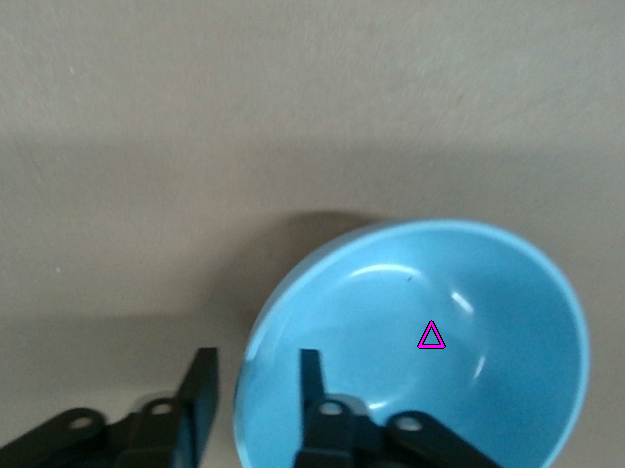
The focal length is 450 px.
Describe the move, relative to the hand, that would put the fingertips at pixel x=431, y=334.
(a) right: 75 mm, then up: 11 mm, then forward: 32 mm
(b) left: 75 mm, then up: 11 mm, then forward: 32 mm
(a) right: 75 mm, then up: 11 mm, then forward: 32 mm
